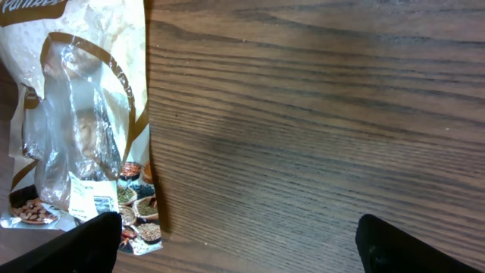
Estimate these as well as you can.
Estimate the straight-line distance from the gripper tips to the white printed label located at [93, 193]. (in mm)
About 132 mm from the white printed label located at [93, 193].
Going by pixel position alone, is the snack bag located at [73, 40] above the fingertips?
Yes.
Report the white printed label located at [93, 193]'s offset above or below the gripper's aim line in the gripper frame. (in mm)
The TCP, moving up or down in the tool frame to center on the white printed label located at [93, 193], needs to go 39 mm down.
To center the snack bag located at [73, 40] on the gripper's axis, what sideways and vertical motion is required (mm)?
In the gripper frame, pointing the fingers straight at the snack bag located at [73, 40] calls for a shift of 103 mm to the left and 62 mm up.
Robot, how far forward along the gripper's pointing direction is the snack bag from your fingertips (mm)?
Approx. 87 mm.
